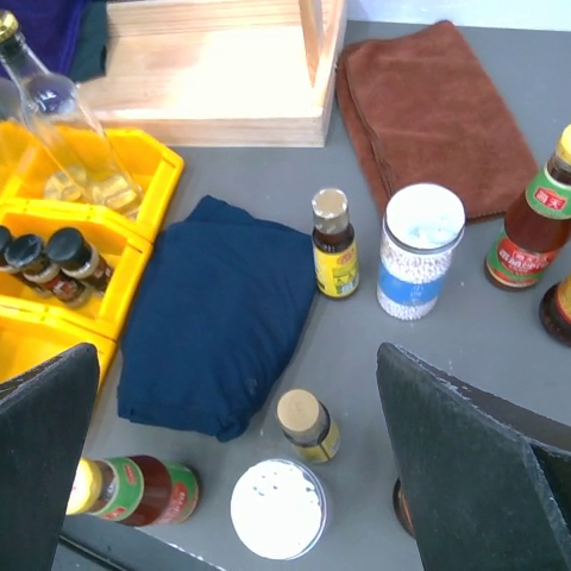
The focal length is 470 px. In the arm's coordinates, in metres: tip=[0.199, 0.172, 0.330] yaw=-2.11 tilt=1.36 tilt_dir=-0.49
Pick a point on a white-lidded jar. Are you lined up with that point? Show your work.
White-lidded jar: pixel (424, 220)
Going straight down, the gripper lands at: (316, 471)
Error right in the picture ≈ 0.101 m
Error up in the picture ≈ 0.154 m
Picture right, in the arm's axes = (cos(yaw), sin(yaw)) = (cos(-2.11), sin(-2.11)) = (-0.513, -0.858)
Picture up, in the arm's axes = (-sin(yaw), cos(yaw)) = (0.858, -0.513)
Move = error right × picture right + error up × picture up = 0.101 × (-0.513, -0.858) + 0.154 × (0.858, -0.513) = (0.080, -0.166) m
Goal = tip + move = (0.199, 0.172) + (0.080, -0.166) = (0.279, 0.006) m
Length of the move = √(0.080² + (-0.166)²) = 0.184 m
Lined up (within 0.02 m)? 0.184 ≥ 0.02, so no
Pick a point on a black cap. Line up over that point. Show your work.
Black cap: pixel (70, 250)
Going straight down, the gripper lands at: (316, 471)
Error right in the picture ≈ -0.217 m
Error up in the picture ≈ 0.194 m
Picture right, in the arm's axes = (cos(yaw), sin(yaw)) = (cos(-2.11), sin(-2.11)) = (-0.513, -0.858)
Picture up, in the arm's axes = (-sin(yaw), cos(yaw)) = (0.858, -0.513)
Move = error right × picture right + error up × picture up = -0.217 × (-0.513, -0.858) + 0.194 × (0.858, -0.513) = (0.278, 0.087) m
Goal = tip + move = (0.199, 0.172) + (0.278, 0.087) = (0.477, 0.259) m
Length of the move = √(0.278² + 0.087²) = 0.291 m
Already lined up (within 0.02 m)? 0.291 ≥ 0.02, so no
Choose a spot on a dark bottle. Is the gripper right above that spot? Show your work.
Dark bottle: pixel (337, 268)
Going straight down, the gripper lands at: (316, 471)
Error right in the picture ≈ 0.036 m
Error up in the picture ≈ 0.164 m
Picture right, in the arm's axes = (cos(yaw), sin(yaw)) = (cos(-2.11), sin(-2.11)) = (-0.513, -0.858)
Picture up, in the arm's axes = (-sin(yaw), cos(yaw)) = (0.858, -0.513)
Move = error right × picture right + error up × picture up = 0.036 × (-0.513, -0.858) + 0.164 × (0.858, -0.513) = (0.122, -0.115) m
Goal = tip + move = (0.199, 0.172) + (0.122, -0.115) = (0.321, 0.057) m
Length of the move = √(0.122² + (-0.115)²) = 0.168 m
Lined up (within 0.02 m)? 0.168 ≥ 0.02, so no
